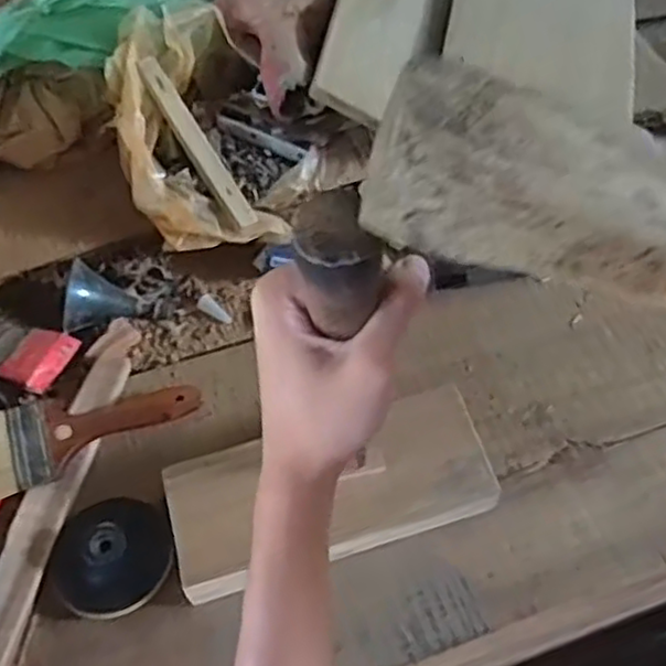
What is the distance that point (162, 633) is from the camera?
52.3 cm

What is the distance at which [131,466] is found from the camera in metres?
0.60

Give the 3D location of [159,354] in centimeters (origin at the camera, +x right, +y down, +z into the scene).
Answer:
(-15.8, 2.1, 68.5)

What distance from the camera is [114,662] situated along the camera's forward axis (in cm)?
52.4

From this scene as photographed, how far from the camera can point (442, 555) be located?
56.2 centimetres

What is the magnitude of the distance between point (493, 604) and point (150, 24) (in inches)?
23.87

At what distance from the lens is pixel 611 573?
55.1 cm

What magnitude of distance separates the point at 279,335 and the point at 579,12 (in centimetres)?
60.5

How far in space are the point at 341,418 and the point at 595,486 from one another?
0.34 meters

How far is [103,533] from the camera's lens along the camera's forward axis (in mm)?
550

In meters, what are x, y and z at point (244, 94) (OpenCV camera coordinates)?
(-0.087, -0.233, 0.741)

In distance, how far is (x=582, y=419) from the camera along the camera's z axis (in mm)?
620

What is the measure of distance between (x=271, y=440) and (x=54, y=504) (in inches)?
11.99

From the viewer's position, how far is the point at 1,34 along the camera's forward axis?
72.7 centimetres

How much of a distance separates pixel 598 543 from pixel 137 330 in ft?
1.43

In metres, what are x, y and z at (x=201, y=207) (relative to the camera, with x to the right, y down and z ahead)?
(-0.117, -0.111, 0.675)

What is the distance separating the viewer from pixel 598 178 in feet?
0.79

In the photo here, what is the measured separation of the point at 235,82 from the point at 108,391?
346 millimetres
